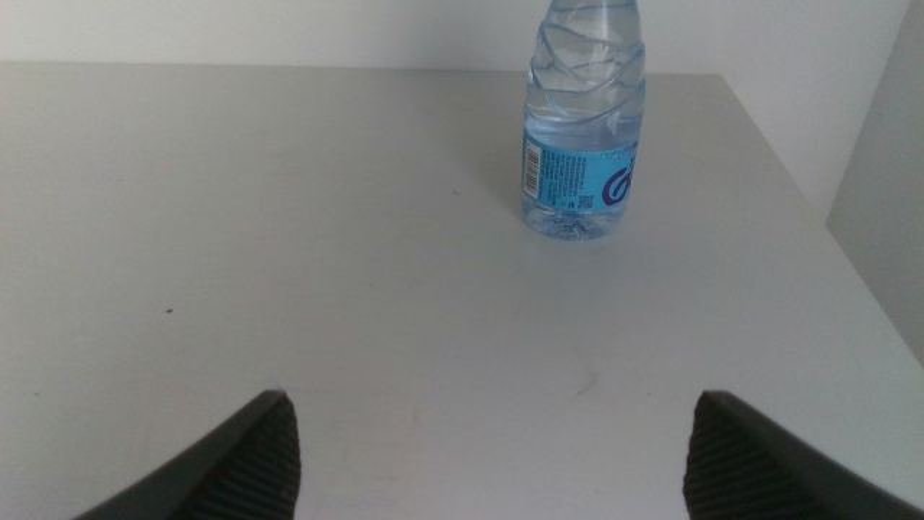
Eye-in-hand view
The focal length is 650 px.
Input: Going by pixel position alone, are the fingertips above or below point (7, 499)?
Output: above
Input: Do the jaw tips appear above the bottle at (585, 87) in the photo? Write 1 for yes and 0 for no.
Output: 0
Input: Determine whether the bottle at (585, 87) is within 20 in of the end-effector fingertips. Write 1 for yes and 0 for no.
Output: 1
